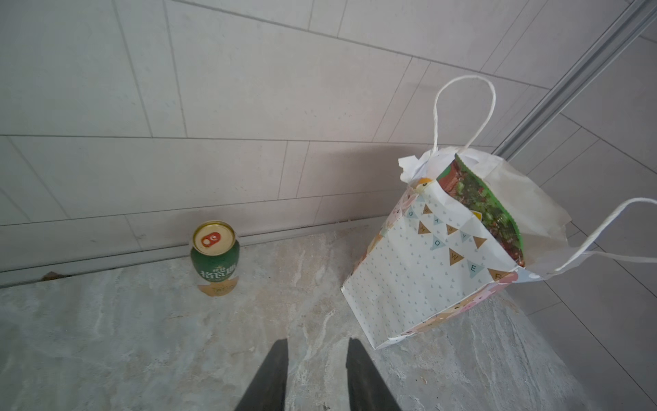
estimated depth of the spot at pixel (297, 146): 14.4 inches
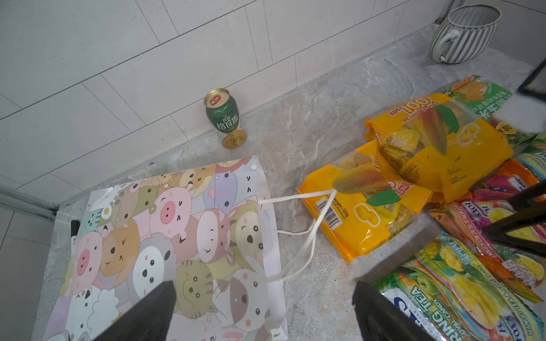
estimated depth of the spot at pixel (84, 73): 13.6 inches
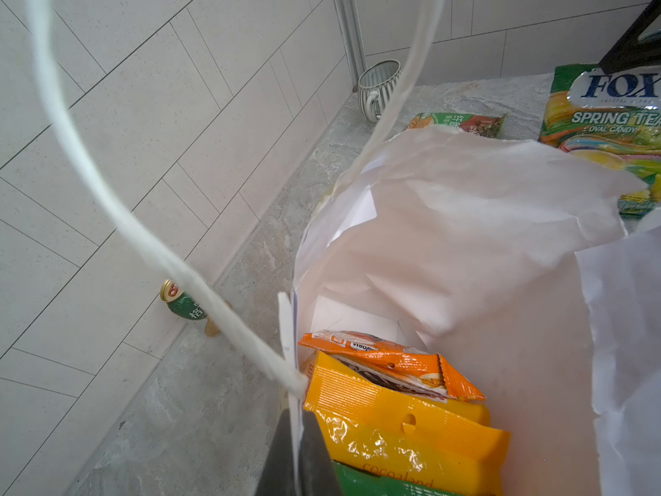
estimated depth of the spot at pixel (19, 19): 10.6 inches
